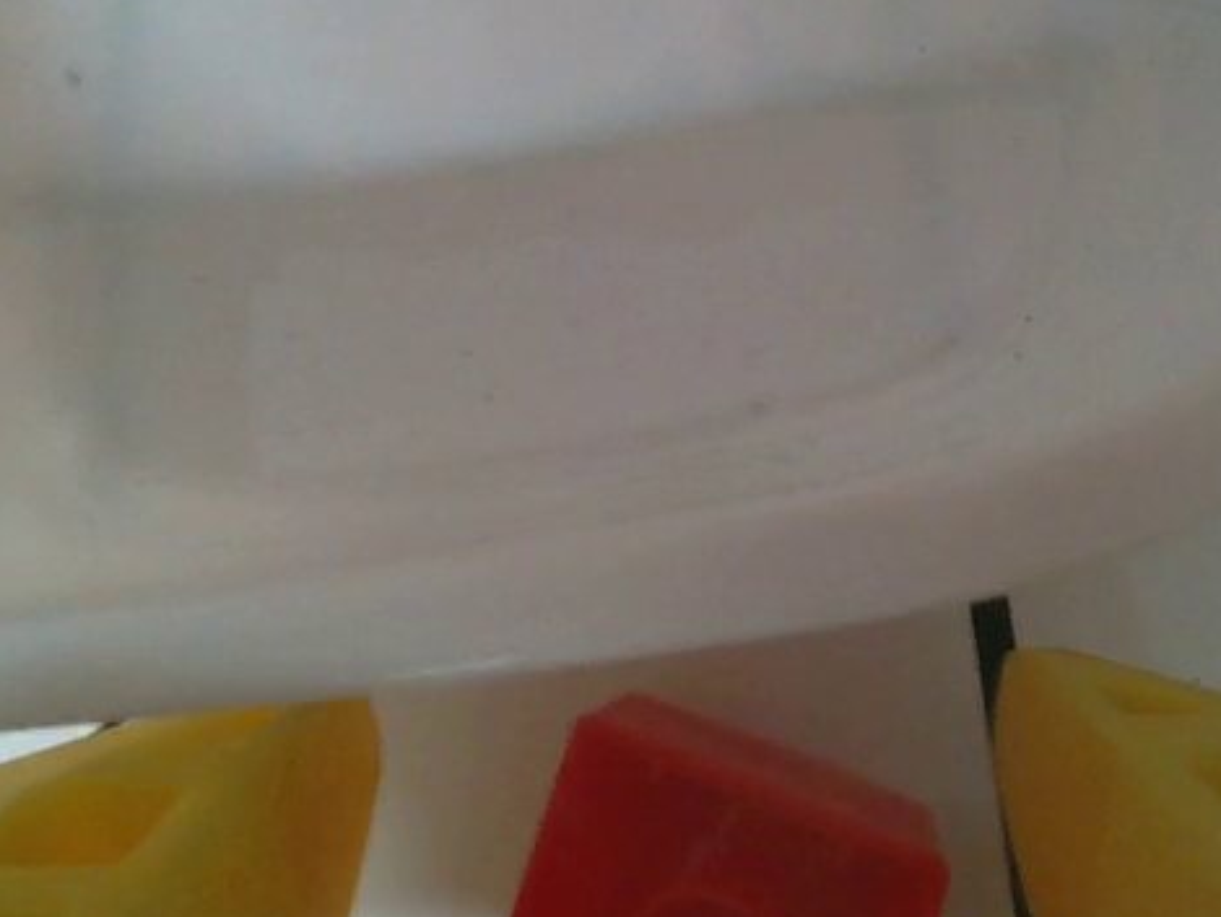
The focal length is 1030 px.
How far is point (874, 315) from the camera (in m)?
0.11
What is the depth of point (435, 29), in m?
0.13
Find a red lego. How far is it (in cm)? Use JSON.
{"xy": [726, 845], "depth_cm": 8.3}
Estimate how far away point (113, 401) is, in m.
0.12
